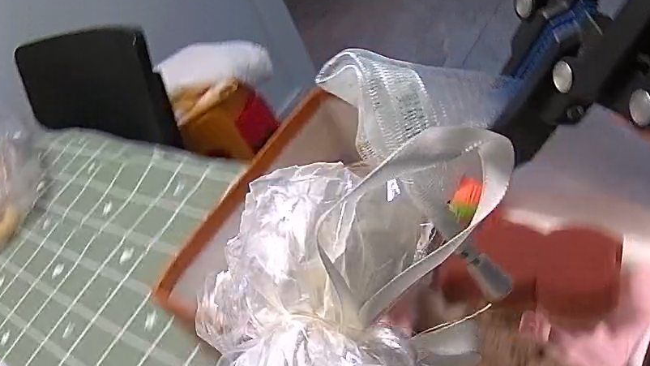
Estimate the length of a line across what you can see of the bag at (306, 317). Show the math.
Real size ≈ 7.7 cm
Opposite edges: (201, 298), (477, 350)
Size in pixels = √((477 - 201)² + (350 - 298)²) = 281 px
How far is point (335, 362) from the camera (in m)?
0.13
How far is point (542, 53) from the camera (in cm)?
14.4
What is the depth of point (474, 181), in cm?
14.6
